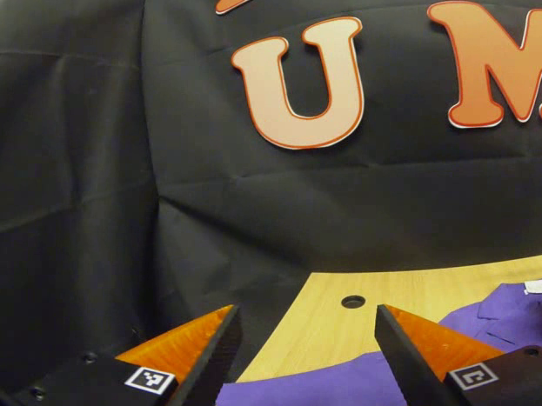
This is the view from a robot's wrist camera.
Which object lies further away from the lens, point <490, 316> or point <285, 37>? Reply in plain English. That would be point <285, 37>.
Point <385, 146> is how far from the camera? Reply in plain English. Approximately 0.575 meters.
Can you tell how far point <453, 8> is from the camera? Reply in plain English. Approximately 0.357 meters.
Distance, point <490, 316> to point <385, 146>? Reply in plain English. Around 0.480 meters, point to point.
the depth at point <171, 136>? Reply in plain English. I'd say 0.822 meters.
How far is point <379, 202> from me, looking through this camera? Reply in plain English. 0.636 meters or so.
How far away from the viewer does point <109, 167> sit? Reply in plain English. That's 0.697 meters.
